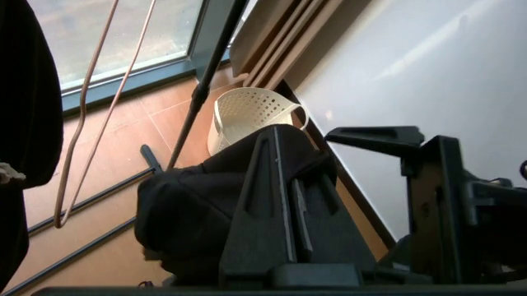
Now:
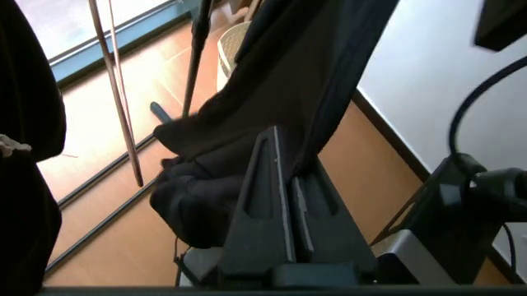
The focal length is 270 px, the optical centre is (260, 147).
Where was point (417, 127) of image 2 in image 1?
[391, 202]
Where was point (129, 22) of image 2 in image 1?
[138, 71]
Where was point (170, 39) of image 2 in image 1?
[172, 90]
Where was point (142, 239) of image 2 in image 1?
[102, 283]
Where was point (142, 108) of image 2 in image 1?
[133, 149]
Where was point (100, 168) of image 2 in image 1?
[77, 202]
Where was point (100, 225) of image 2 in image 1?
[61, 262]
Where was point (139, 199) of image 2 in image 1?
[109, 239]
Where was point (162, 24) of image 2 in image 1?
[168, 76]
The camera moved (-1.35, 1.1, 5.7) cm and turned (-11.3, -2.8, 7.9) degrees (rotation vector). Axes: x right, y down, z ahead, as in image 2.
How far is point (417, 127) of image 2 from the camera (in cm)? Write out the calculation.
In image 1: (391, 202)
Lens distortion: small
Corrected for the turn = (391, 202) rotated by (11.3, 2.8, -7.9) degrees = (408, 129)
Parallax in x = 408 - 417 = -9 px, too small to triangulate
Depth by eye: about 130.9 cm
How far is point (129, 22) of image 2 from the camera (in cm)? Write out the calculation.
In image 1: (138, 71)
Lens distortion: small
Corrected for the turn = (138, 71) rotated by (11.3, 2.8, -7.9) degrees = (132, 30)
Parallax in y = 30 - 22 = 8 px, too small to triangulate
Depth by eye: about 122.0 cm
